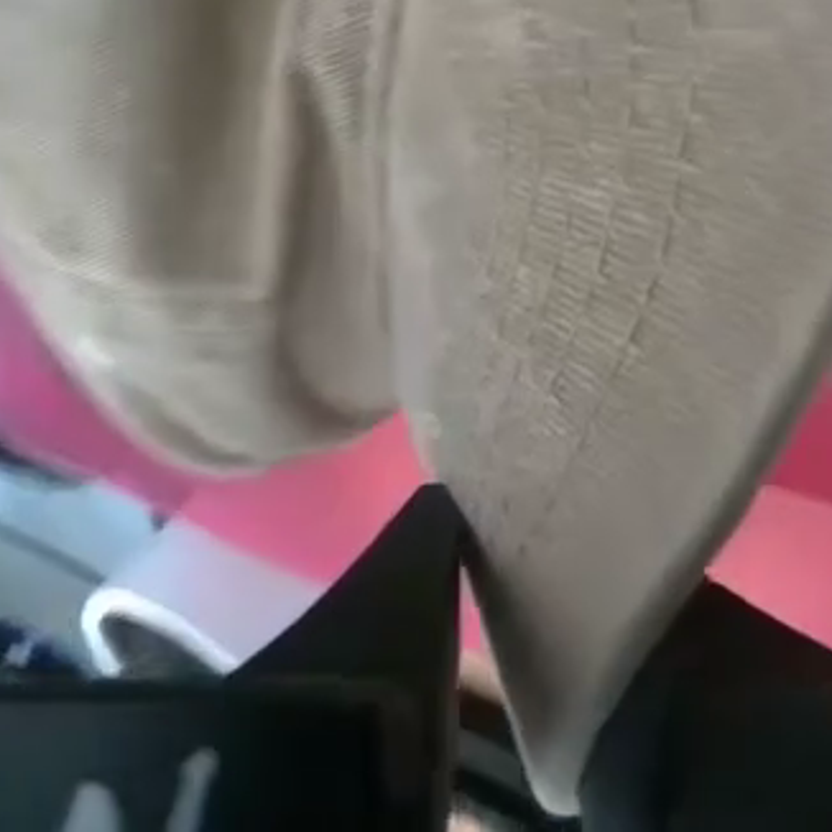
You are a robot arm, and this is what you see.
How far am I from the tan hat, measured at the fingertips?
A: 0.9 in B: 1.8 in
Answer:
B
